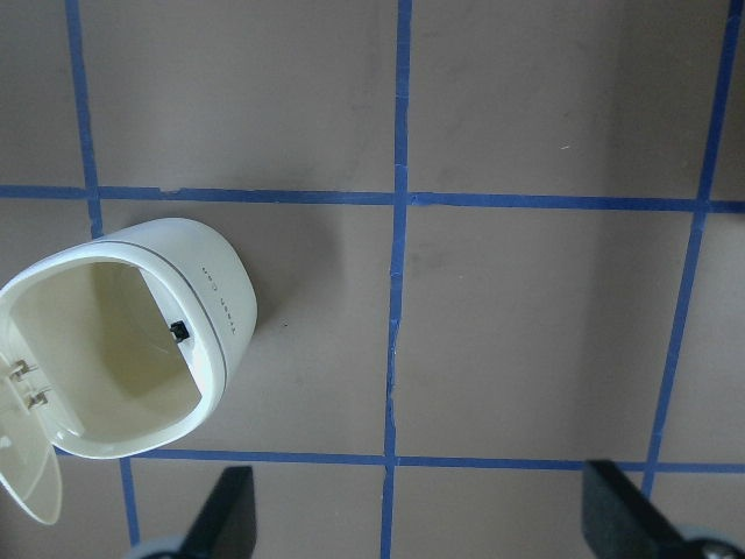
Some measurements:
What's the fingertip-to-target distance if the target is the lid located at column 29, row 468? 9.6 in
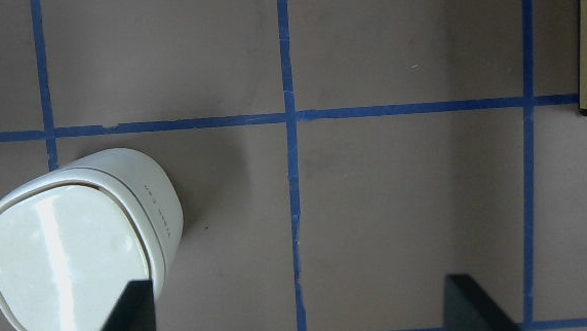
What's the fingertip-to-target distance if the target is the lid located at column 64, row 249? 10.0 in
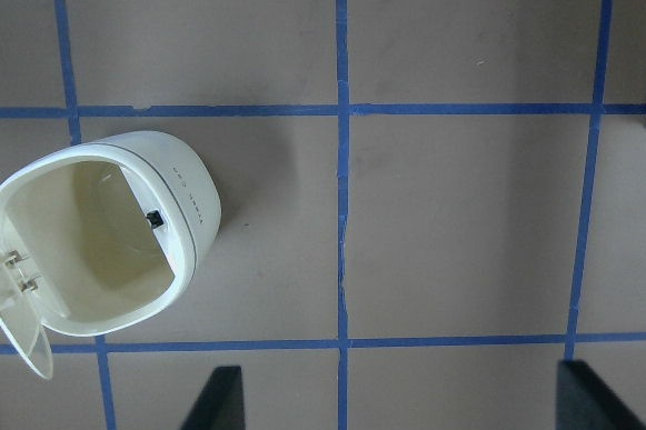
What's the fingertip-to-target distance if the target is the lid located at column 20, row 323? 11.1 in
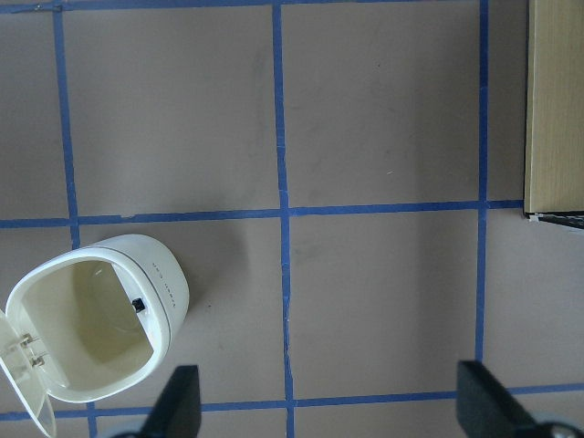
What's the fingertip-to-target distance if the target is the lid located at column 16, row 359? 12.0 in
